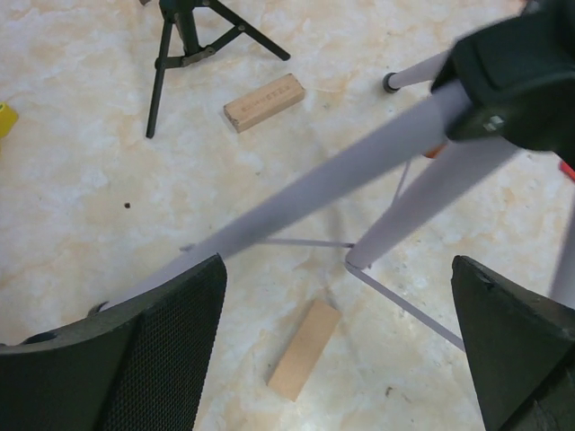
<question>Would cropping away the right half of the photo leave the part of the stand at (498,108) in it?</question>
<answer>No</answer>
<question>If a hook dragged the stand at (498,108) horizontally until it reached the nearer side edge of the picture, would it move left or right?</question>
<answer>Right</answer>
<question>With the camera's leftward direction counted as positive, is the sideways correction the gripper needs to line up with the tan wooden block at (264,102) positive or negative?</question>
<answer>Positive</answer>
